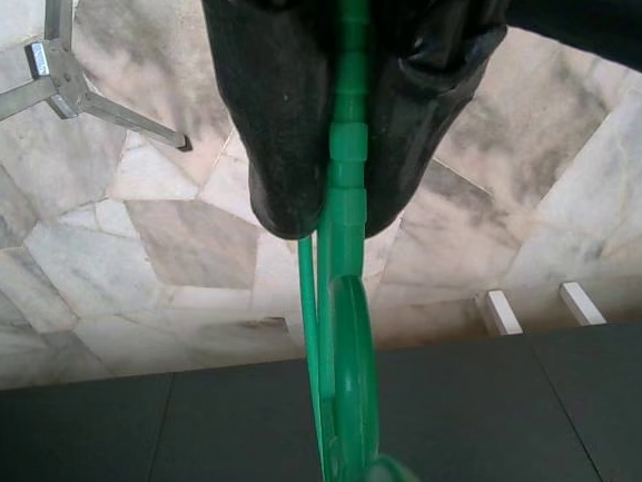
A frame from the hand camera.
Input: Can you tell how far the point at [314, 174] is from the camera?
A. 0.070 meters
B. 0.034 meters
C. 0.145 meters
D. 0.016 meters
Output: A.
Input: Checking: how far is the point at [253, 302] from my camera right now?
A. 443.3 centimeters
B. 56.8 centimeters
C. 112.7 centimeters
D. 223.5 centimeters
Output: C.
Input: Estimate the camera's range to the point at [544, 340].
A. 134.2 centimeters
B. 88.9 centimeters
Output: B.
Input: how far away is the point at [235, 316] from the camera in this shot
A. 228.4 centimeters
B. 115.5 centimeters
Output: B.
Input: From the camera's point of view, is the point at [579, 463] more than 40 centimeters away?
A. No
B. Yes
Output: B.
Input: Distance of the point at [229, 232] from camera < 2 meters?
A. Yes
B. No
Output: A.
